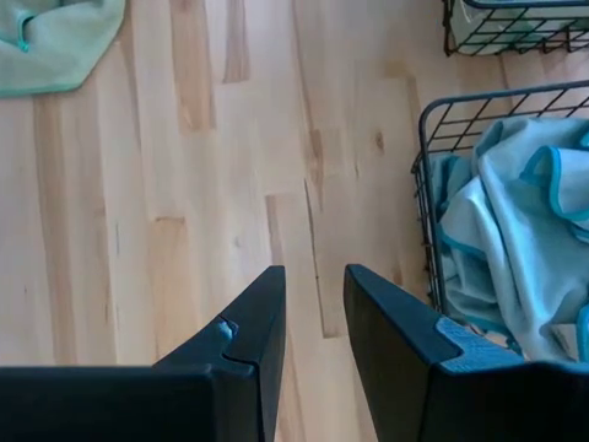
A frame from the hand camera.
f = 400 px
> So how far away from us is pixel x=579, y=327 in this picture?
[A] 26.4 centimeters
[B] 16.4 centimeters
A
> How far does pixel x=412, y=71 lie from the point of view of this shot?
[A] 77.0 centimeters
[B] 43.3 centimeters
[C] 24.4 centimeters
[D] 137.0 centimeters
B
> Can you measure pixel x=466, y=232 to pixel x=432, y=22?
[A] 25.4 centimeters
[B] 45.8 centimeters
A
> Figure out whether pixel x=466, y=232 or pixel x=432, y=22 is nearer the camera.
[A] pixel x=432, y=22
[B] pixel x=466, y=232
B
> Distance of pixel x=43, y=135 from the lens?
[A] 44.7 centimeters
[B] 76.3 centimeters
A
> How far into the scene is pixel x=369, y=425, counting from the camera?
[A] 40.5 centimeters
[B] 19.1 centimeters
A
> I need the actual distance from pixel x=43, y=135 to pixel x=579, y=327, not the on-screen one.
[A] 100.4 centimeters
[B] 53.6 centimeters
B
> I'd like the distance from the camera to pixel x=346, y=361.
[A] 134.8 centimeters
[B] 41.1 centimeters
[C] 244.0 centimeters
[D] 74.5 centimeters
B
